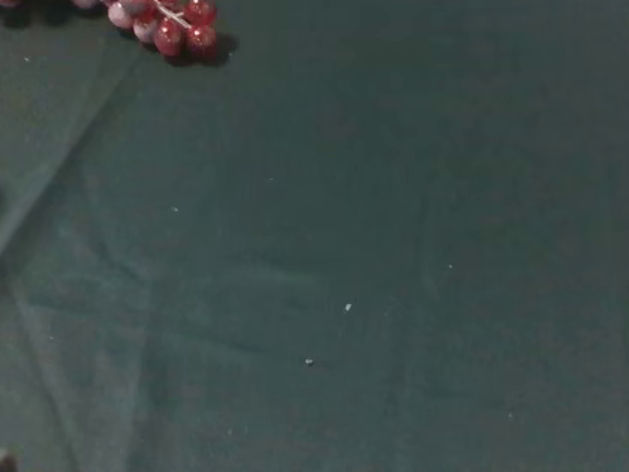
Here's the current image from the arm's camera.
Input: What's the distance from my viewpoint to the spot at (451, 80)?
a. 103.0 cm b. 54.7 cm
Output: b. 54.7 cm
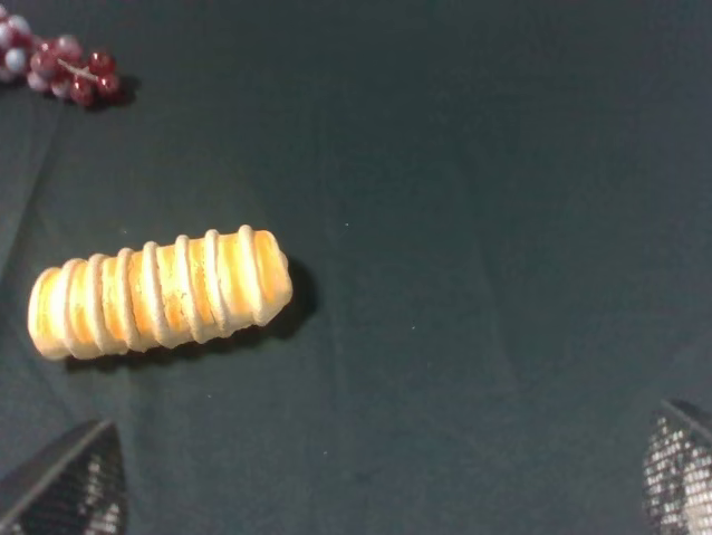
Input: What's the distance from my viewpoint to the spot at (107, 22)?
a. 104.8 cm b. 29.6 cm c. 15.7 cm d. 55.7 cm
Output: d. 55.7 cm
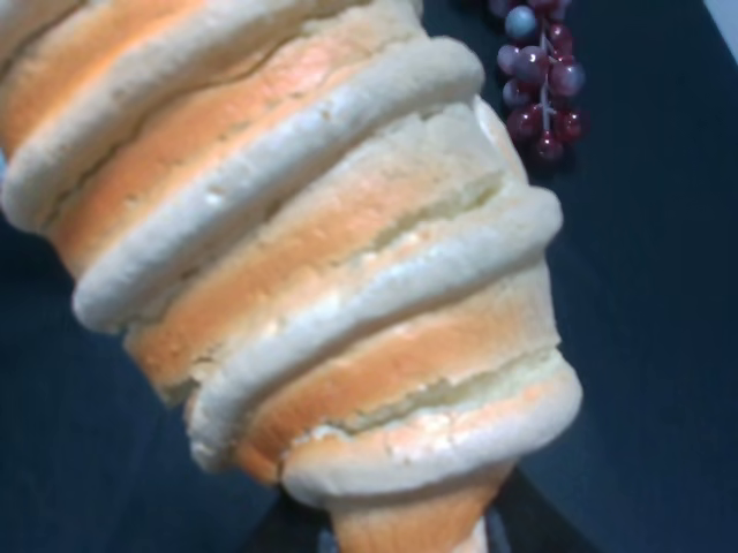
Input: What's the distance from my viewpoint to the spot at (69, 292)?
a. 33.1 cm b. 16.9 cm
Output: a. 33.1 cm
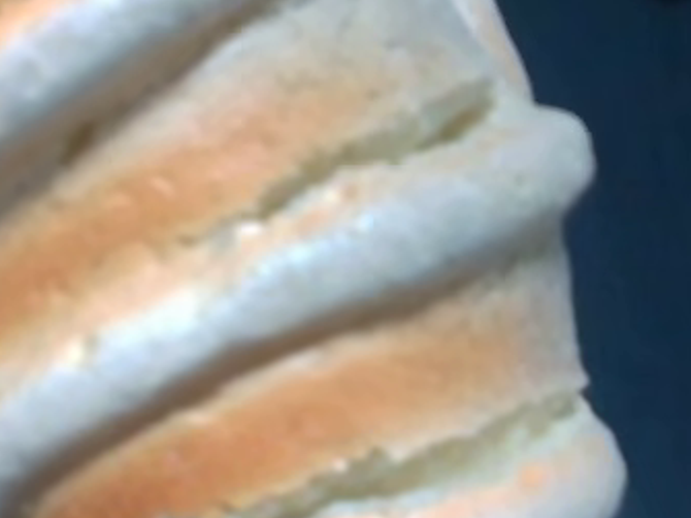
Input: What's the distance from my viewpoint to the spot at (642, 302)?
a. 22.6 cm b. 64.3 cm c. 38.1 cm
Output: c. 38.1 cm
